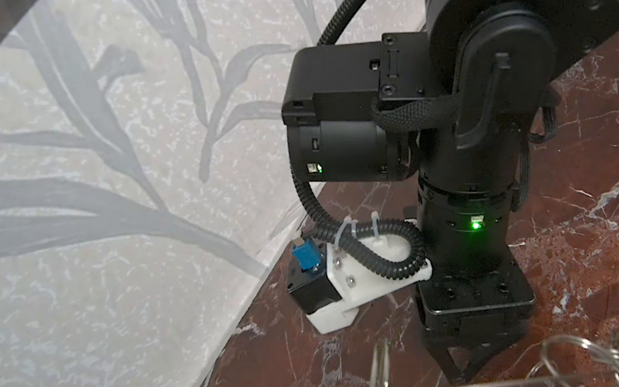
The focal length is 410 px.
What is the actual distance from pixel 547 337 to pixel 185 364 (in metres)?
0.463

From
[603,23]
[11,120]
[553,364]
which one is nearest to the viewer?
[603,23]

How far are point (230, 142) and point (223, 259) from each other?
5.72 inches

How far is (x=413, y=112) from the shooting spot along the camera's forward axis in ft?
0.602

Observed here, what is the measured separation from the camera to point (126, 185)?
50.2cm

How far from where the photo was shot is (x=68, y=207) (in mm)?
481

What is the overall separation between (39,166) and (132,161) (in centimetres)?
8.1

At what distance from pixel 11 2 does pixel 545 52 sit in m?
0.469

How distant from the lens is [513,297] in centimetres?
22.7

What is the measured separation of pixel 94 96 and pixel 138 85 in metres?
0.043

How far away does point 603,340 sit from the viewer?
252mm

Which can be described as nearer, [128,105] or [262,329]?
[128,105]

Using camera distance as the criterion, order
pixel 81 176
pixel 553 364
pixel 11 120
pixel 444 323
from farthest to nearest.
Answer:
1. pixel 81 176
2. pixel 11 120
3. pixel 553 364
4. pixel 444 323

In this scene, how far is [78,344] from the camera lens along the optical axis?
51.5cm

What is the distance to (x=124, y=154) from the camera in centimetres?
49.4

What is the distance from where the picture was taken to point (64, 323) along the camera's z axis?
0.504 metres

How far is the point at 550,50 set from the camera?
5.11 inches

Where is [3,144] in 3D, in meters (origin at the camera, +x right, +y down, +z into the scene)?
(-0.285, -0.045, 0.444)

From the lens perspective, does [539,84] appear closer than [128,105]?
Yes

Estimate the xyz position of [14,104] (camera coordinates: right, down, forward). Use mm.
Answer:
(-275, -80, 440)

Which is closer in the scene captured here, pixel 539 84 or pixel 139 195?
pixel 539 84

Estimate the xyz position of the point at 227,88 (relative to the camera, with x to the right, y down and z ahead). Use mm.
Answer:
(-97, -122, 528)

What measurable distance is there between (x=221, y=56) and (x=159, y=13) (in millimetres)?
76
